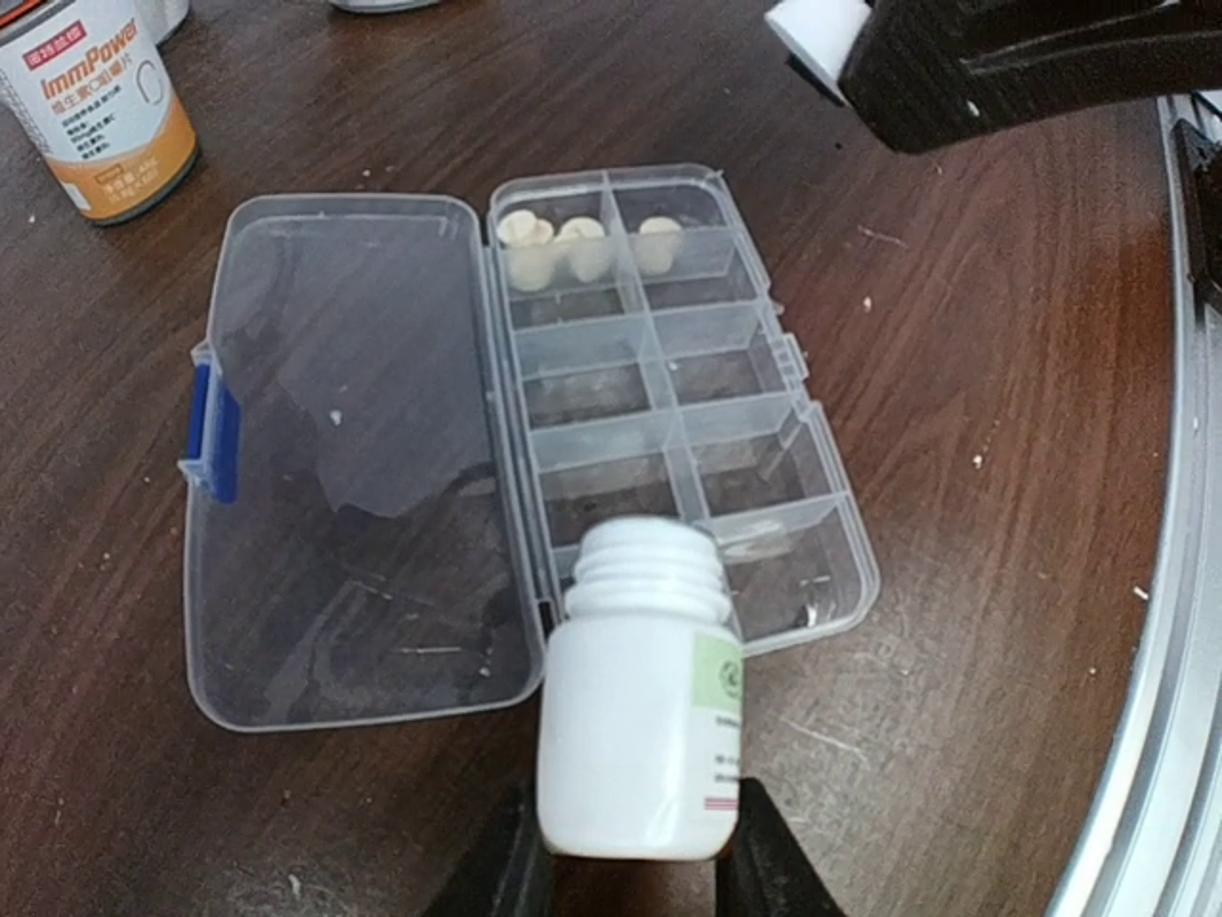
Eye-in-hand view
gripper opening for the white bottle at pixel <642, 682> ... 3 cm
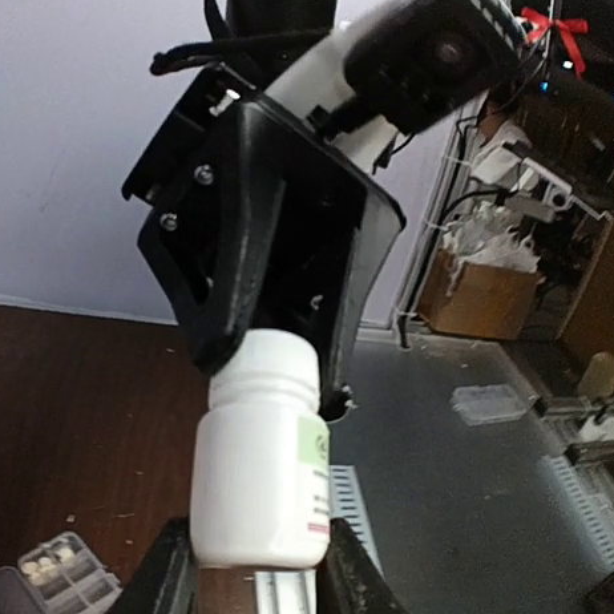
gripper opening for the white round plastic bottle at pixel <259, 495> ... 3 cm
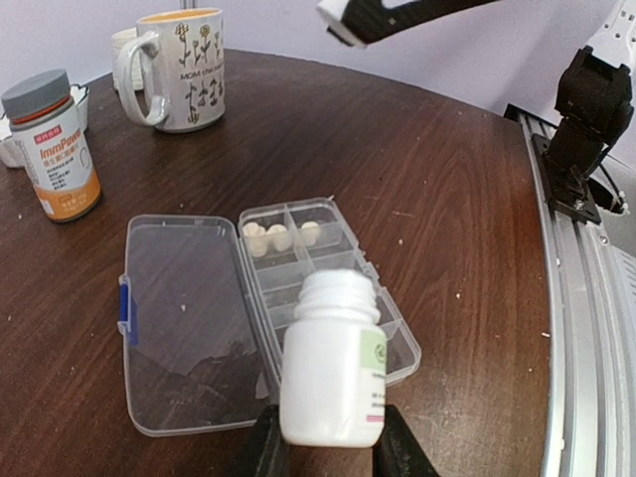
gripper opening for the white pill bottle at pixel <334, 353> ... 3 cm
